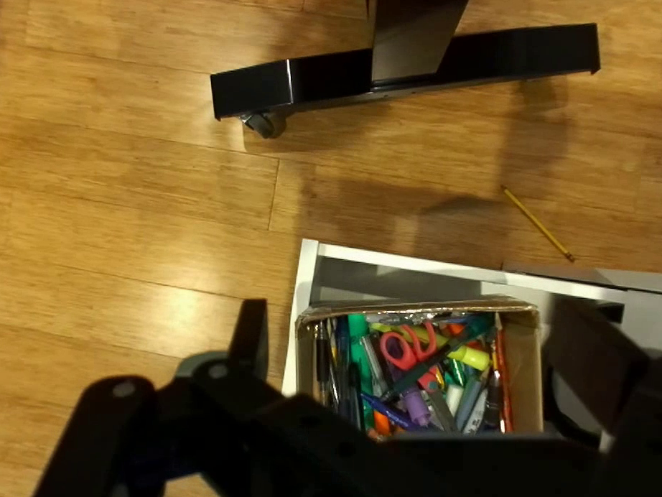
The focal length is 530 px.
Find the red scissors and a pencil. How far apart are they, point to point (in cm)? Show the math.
Red scissors: at (411, 356), depth ≈ 47.8 cm
Pencil: at (507, 192), depth ≈ 95.6 cm
Difference across the image ≈ 33.9 cm
Depth difference = 95.6 − 47.8 = 47.8 cm
Distance = √(difference across the image² + depth difference²) = √(33.9² + 47.8²) = 58.6 cm
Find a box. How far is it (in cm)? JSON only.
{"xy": [520, 317], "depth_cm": 45.7}
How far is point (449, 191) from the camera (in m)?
0.973
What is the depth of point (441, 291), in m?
0.557
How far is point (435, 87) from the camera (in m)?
0.843
